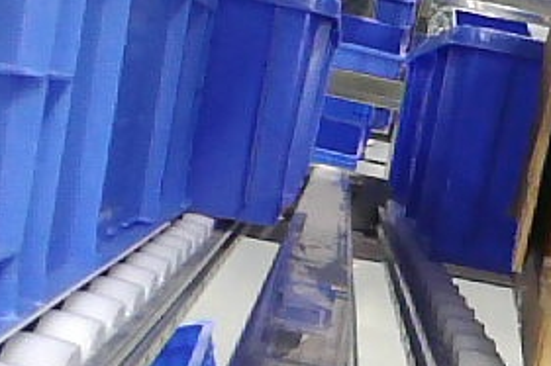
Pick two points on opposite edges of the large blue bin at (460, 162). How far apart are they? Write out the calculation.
Physical size ≈ 17.3 cm
Edge pixels: (445, 260), (482, 31)
Apparent size = √((482 − 445)² + (260 − 31)²) = 232 px
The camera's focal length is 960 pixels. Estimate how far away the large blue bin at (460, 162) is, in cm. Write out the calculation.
Depth = focal length × physical size ÷ apparent size = 960 × 17.3 ÷ 232 = 71.6 cm
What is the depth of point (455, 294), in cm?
60.5
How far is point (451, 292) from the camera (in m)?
0.610
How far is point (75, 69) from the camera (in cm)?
34.8
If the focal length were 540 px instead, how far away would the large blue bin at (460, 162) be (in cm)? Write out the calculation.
Depth = focal length × physical size ÷ apparent size = 540 × 17.3 ÷ 232 = 40.3 cm
